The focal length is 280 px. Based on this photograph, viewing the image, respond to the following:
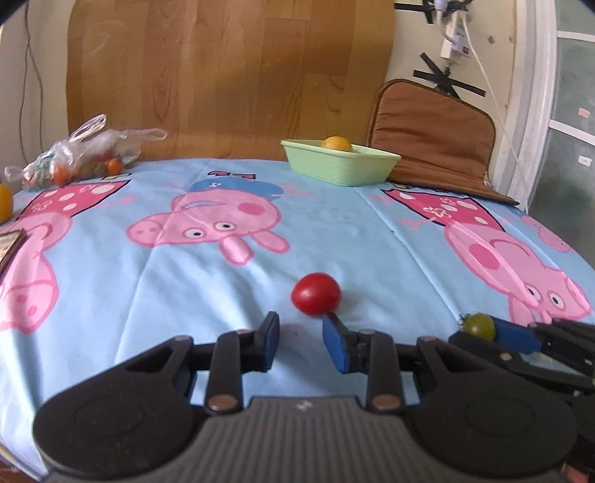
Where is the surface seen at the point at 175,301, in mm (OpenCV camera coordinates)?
(-87, 31, 172)

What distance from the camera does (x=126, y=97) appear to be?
452mm

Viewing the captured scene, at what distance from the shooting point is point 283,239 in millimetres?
252

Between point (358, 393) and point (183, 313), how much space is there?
117 millimetres

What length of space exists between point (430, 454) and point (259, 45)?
61.8 centimetres

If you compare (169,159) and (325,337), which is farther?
(169,159)

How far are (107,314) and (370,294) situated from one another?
0.622 feet

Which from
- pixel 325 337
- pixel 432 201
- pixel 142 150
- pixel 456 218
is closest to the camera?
pixel 325 337

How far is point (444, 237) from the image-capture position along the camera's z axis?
0.297 m

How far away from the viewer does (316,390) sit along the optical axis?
132mm

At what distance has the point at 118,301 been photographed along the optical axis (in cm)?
16.2

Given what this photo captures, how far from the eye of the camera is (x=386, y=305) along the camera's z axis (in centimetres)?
19.3

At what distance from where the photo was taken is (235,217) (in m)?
0.282

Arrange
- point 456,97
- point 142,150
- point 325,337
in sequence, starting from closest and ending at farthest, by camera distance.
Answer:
point 325,337 < point 142,150 < point 456,97

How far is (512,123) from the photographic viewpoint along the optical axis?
55.6cm

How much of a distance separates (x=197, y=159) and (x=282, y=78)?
241 mm

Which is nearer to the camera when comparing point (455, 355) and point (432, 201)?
point (455, 355)

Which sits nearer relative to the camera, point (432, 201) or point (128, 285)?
point (128, 285)

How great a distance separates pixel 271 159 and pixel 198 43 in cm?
31.5

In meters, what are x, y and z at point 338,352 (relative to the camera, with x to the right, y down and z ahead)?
(0.015, 0.042, 0.115)

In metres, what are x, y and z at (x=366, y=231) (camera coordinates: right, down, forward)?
(0.065, -0.025, 0.284)

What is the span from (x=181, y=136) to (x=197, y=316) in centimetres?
51.3

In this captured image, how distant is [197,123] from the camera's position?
1.708ft
